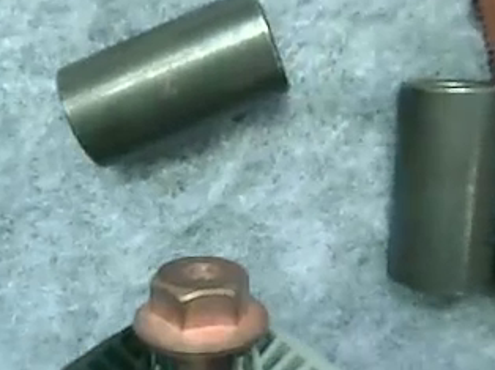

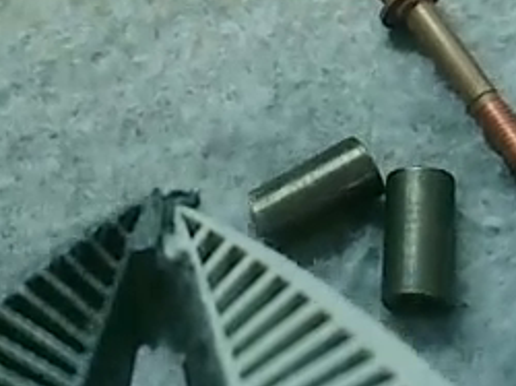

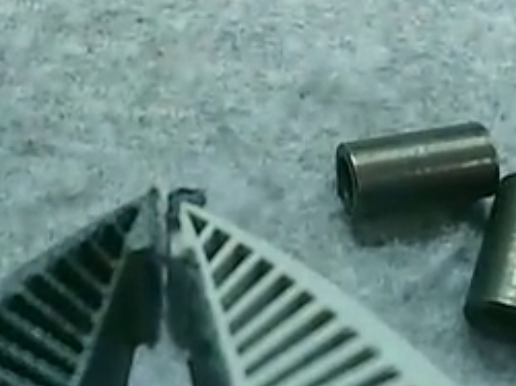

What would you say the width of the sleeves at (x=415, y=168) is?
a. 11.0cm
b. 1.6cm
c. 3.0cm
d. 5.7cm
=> b. 1.6cm
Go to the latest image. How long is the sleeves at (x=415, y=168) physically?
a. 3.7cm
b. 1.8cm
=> a. 3.7cm
